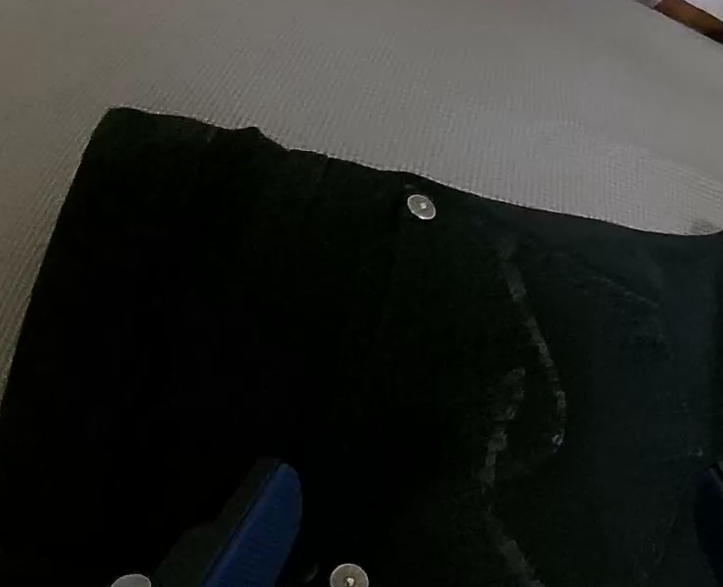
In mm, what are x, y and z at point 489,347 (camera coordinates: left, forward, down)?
(-38, 177, 16)

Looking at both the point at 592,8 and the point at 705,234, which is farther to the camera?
the point at 592,8

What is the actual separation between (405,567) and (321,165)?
0.407ft

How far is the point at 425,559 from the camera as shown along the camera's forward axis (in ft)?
0.488

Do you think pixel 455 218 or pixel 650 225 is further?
pixel 650 225

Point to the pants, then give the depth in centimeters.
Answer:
[453, 383], 17.0 centimeters

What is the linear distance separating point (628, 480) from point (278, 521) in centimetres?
12.6

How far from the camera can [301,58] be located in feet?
0.929

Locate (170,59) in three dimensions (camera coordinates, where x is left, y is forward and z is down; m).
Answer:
(0.096, 0.265, -0.110)

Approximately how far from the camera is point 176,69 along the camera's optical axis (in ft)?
0.859

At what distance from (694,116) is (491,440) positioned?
289mm

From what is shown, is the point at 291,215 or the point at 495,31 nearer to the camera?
the point at 291,215

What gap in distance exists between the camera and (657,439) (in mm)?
184

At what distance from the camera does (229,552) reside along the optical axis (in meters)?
0.085

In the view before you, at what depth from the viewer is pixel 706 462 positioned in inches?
7.27

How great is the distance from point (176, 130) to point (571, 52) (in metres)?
0.267

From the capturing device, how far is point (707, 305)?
0.220 metres

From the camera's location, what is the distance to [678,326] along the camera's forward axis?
208 millimetres
